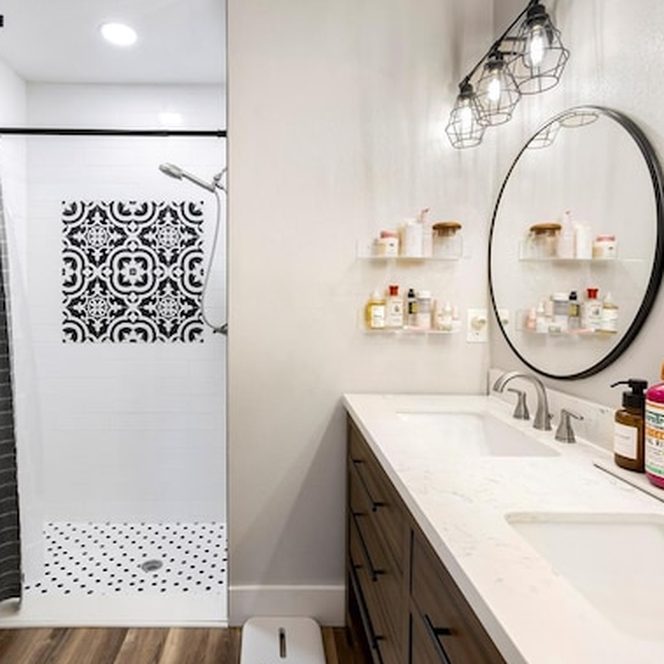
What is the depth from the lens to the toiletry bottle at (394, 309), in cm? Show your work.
Edges: (394, 284), (394, 328)
Physical size across the view ≈ 16.6 cm
Size in pixels = 328 − 284 = 44 px
Focal length ≈ 470 px
Depth = focal length × physical size ÷ size in pixels = 470 × 16.6 ÷ 44 = 177.3 cm
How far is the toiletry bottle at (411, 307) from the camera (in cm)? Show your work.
Edges: (412, 288), (411, 327)
Physical size across the view ≈ 15.1 cm
Size in pixels = √((412 − 411)² + (327 − 288)²) = 39 px
Depth = focal length × physical size ÷ size in pixels = 470 × 15.1 ÷ 39 = 182.0 cm
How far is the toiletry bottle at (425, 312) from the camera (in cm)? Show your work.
Edges: (425, 289), (424, 329)
Physical size across the view ≈ 15.1 cm
Size in pixels = √((425 − 424)² + (329 − 289)²) = 40 px
Depth = focal length × physical size ÷ size in pixels = 470 × 15.1 ÷ 40 = 177.4 cm
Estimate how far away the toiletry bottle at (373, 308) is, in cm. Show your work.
Edges: (375, 292), (375, 329)
Physical size across the view ≈ 13.9 cm
Size in pixels = 329 − 292 = 37 px
Depth = focal length × physical size ÷ size in pixels = 470 × 13.9 ÷ 37 = 176.6 cm
